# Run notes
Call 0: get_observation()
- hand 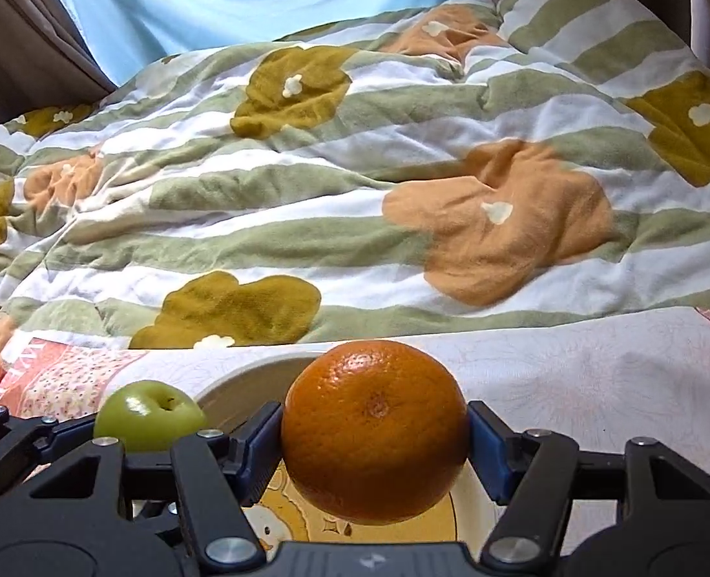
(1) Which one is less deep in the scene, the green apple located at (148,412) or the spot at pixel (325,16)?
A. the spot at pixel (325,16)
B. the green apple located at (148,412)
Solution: B
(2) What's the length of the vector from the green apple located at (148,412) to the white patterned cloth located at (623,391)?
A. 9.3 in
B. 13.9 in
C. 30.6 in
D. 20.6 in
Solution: A
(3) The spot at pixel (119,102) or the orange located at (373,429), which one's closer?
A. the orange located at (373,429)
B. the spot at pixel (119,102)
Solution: A
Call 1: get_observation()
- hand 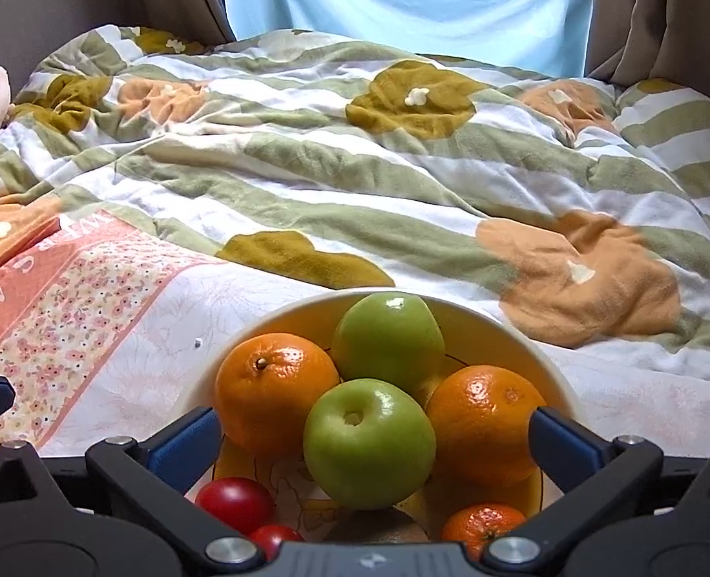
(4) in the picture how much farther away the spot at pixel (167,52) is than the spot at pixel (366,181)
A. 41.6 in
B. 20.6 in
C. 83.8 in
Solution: B
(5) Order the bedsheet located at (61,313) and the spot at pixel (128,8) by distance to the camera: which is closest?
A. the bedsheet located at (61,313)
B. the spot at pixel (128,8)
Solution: A
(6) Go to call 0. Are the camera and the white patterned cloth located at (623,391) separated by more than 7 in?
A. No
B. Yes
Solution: B
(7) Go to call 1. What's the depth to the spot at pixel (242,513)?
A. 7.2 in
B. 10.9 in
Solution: A
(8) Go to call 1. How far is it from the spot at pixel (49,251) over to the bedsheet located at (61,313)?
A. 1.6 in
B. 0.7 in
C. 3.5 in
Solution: C
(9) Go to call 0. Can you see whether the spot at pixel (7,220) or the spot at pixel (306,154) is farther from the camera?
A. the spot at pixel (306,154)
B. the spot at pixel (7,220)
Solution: B
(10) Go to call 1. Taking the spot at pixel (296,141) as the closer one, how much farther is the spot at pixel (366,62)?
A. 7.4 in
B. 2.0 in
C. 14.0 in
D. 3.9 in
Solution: A
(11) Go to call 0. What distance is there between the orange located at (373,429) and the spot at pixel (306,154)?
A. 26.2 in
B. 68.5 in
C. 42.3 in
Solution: A
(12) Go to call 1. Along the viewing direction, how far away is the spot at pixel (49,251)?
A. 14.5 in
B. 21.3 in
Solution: A
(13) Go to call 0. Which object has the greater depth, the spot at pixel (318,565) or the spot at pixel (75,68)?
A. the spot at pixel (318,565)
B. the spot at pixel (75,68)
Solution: B
